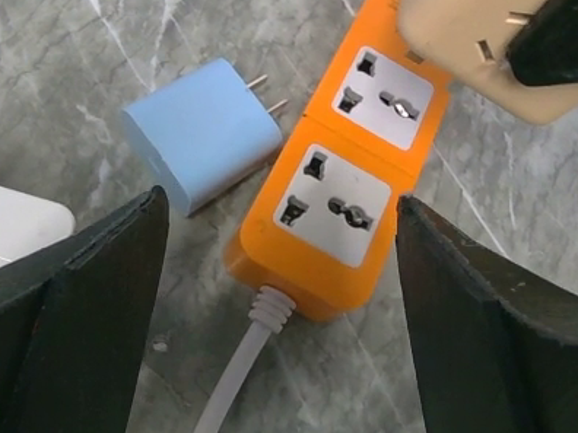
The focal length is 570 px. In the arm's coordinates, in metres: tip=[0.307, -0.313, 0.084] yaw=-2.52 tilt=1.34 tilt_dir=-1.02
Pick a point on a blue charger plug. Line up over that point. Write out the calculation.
Blue charger plug: pixel (199, 133)
Spot straight below the gripper: (251, 245)
Offset right in the picture ≈ -0.021 m
Offset up in the picture ≈ 0.038 m
Picture right, in the arm's axes = (cos(yaw), sin(yaw)) = (cos(-2.52), sin(-2.52)) = (-0.813, -0.582)
Picture up, in the arm's axes = (-sin(yaw), cos(yaw)) = (0.582, -0.813)
Move = offset right * picture right + offset up * picture up = -0.021 * (-0.813, -0.582) + 0.038 * (0.582, -0.813) = (0.039, -0.019) m
Goal = tip + move = (0.307, -0.313) + (0.039, -0.019) = (0.346, -0.332) m
Length of the move = sqrt(0.039^2 + (-0.019)^2) = 0.043 m
Lined up already (within 0.02 m)? 0.043 >= 0.02, so no
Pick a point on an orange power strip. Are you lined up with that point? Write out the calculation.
Orange power strip: pixel (349, 168)
Spot straight below the gripper: (251, 245)
Offset right in the picture ≈ 0.033 m
Offset up in the picture ≈ 0.031 m
Picture right, in the arm's axes = (cos(yaw), sin(yaw)) = (cos(-2.52), sin(-2.52)) = (-0.813, -0.582)
Picture up, in the arm's axes = (-sin(yaw), cos(yaw)) = (0.582, -0.813)
Move = offset right * picture right + offset up * picture up = 0.033 * (-0.813, -0.582) + 0.031 * (0.582, -0.813) = (-0.009, -0.044) m
Goal = tip + move = (0.307, -0.313) + (-0.009, -0.044) = (0.298, -0.357) m
Length of the move = sqrt((-0.009)^2 + (-0.044)^2) = 0.045 m
Lined up (within 0.02 m)? 0.045 >= 0.02, so no
